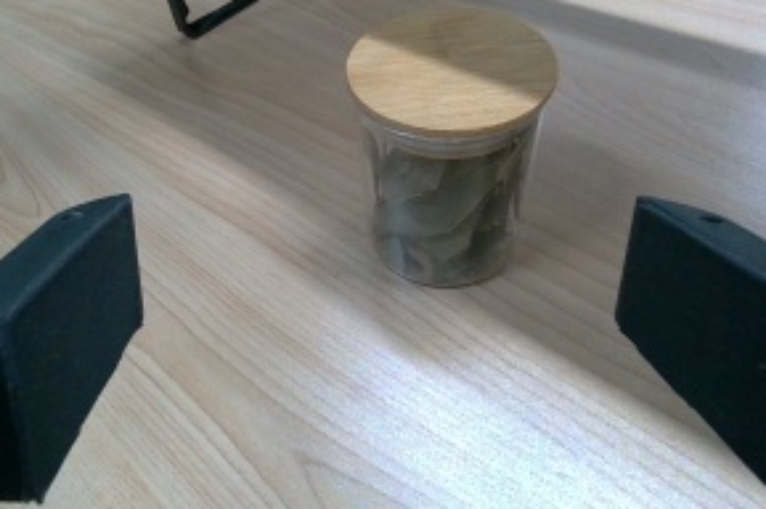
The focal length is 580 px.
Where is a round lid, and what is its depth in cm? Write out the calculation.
Pixel: (454, 67)
Edge pixels: (348, 72), (555, 72)
Size in pixels = 555 - 348 = 207 px
Actual size ≈ 6.5 cm
Distance from the camera = focal length · actual size / size in pixels = 580 · 6.5 / 207 = 18.2 cm
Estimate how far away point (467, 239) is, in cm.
20.9
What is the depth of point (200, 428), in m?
0.201
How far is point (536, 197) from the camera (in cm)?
25.4
